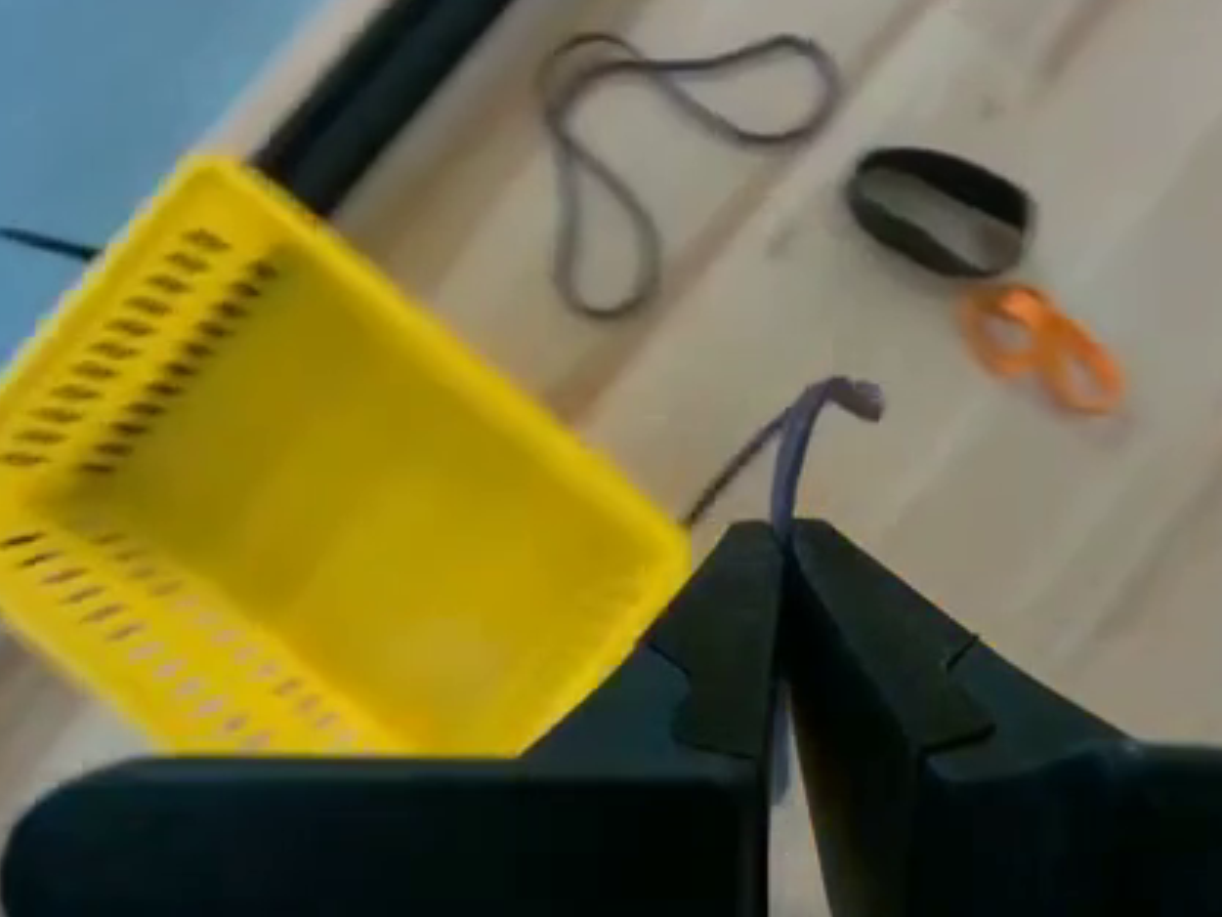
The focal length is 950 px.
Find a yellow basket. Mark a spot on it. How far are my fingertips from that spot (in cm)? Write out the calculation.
Where the fingertips would meet: at (785, 569), depth ≈ 11.0 cm
Yellow basket: at (271, 514), depth ≈ 27.0 cm
Forward = object depth - fingertip depth = 27.0 - 11.0 = 16.0 cm
Right of the fingertips ≈ -13.2 cm
Down from the fingertips ≈ 1.3 cm
Distance = √(forward² + right² + down²) = √(16.0² + (-13.2)² + 1.3²) = 20.8 cm
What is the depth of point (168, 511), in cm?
26.9
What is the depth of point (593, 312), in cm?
27.6
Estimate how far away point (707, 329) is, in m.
0.276
